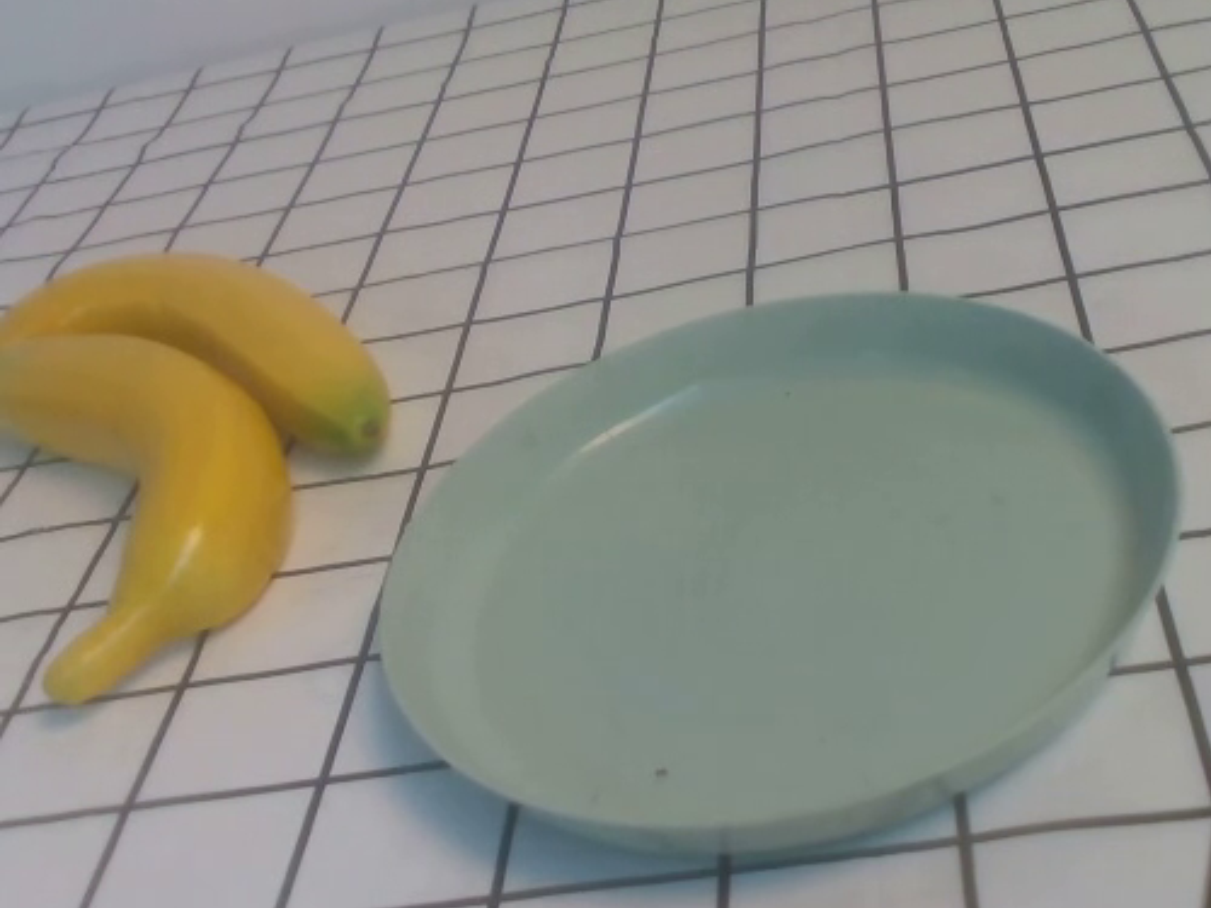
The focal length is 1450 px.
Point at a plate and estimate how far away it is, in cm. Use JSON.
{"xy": [805, 560], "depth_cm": 34.3}
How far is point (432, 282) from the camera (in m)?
0.499
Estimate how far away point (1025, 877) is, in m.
0.267
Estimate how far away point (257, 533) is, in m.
0.377
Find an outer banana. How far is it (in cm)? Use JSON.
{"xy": [127, 403], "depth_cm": 40.7}
